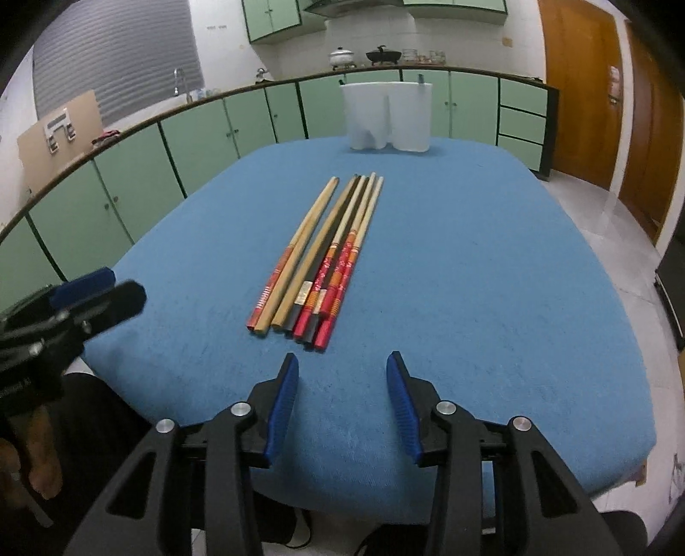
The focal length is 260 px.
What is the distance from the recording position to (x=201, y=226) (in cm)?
28.3

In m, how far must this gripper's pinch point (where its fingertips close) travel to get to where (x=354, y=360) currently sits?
0.008

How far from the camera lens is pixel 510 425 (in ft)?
0.207

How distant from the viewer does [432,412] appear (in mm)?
76

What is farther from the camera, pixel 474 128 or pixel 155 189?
pixel 474 128

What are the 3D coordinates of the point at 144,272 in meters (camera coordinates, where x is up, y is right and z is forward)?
(0.021, -0.223, 0.235)

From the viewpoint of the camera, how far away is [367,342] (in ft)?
0.469

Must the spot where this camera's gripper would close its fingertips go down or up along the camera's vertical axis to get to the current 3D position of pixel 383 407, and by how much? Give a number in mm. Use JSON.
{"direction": "down", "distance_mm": 19}

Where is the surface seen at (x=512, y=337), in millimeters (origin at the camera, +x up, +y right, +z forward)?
(-27, 100, 129)

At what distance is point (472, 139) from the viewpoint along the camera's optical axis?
1.577 m

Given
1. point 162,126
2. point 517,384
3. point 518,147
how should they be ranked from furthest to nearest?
1. point 518,147
2. point 162,126
3. point 517,384

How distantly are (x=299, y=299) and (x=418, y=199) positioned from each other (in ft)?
0.567

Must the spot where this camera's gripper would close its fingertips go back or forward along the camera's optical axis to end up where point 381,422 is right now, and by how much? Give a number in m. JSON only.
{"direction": "back", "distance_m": 0.019}

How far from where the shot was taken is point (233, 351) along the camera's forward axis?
0.148 m

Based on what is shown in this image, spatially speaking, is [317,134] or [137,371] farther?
[317,134]

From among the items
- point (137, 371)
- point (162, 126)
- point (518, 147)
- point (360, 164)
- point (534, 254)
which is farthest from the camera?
point (518, 147)

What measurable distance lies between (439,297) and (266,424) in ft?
0.417

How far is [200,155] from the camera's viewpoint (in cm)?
128.9

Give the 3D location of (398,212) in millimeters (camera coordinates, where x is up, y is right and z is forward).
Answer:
(75, 53, 238)

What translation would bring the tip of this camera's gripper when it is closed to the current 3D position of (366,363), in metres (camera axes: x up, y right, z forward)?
(-0.001, 0.011, 0.004)

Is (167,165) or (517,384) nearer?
(517,384)

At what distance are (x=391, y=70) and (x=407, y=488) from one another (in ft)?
7.349

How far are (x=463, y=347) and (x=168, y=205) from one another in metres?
1.624

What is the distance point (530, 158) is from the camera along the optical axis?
1426mm

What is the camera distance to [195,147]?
4.052 feet

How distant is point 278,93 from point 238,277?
222.1 centimetres

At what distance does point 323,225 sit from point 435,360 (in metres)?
0.149
